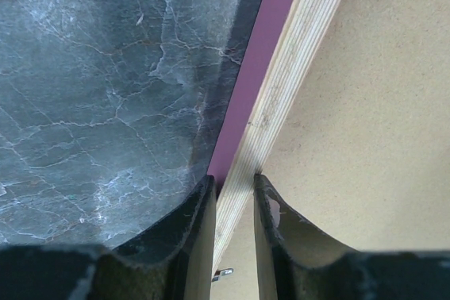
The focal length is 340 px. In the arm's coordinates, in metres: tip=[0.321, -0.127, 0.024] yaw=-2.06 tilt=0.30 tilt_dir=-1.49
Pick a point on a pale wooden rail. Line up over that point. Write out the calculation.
Pale wooden rail: pixel (293, 51)
Going straight down, the gripper lands at: (232, 178)
Gap right in the picture ~ 0.021 m
Gap up in the picture ~ 0.059 m
Picture right, in the arm's axes = (cos(yaw), sin(yaw)) = (cos(-2.06), sin(-2.06)) = (-0.470, -0.883)
Picture up, in the arm's axes = (-sin(yaw), cos(yaw)) = (0.883, -0.470)
Move = gap right * picture right + gap up * picture up = 0.021 * (-0.470, -0.883) + 0.059 * (0.883, -0.470) = (0.042, -0.046) m
Goal = tip + move = (0.321, -0.127) + (0.042, -0.046) = (0.363, -0.173) m
Distance to move = sqrt(0.042**2 + (-0.046)**2) = 0.062 m
Lined up before moving (within 0.02 m)? 0.062 >= 0.02, so no
